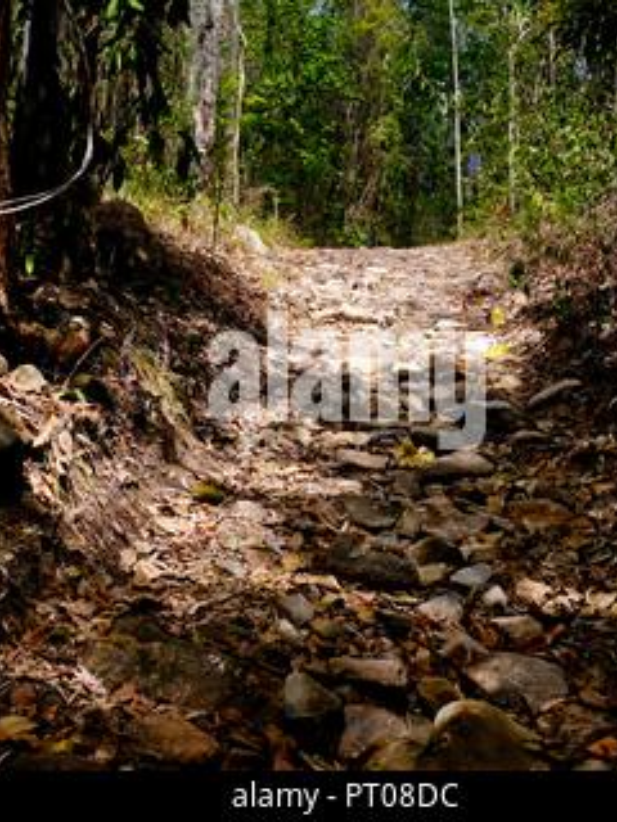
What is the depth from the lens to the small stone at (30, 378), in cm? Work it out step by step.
Edge pixels: (8, 379), (47, 380)
Actual span across the view ~ 14.9 cm
Span in the image = sqrt((47 - 8)**2 + (380 - 379)**2) = 39 px
Focal length ~ 910 px
Depth = focal length * actual span / span in the image = 910 * 14.9 / 39 = 347.7 cm
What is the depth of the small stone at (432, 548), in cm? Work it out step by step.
Edge pixels: (408, 553), (461, 552)
Actual span across the view ~ 20.3 cm
Span in the image = sqrt((461 - 408)**2 + (553 - 552)**2) = 53 px
Depth = focal length * actual span / span in the image = 910 * 20.3 / 53 = 348.5 cm
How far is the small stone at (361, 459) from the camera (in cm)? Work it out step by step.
Edge pixels: (334, 455), (387, 464)
Actual span across the view ~ 26.6 cm
Span in the image = sqrt((387 - 334)**2 + (464 - 455)**2) = 54 px
Depth = focal length * actual span / span in the image = 910 * 26.6 / 54 = 448.3 cm
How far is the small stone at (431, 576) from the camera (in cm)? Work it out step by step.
Edge pixels: (417, 576), (451, 570)
Actual span across the view ~ 12.9 cm
Span in the image = sqrt((451 - 417)**2 + (576 - 570)**2) = 35 px
Depth = focal length * actual span / span in the image = 910 * 12.9 / 35 = 335.4 cm
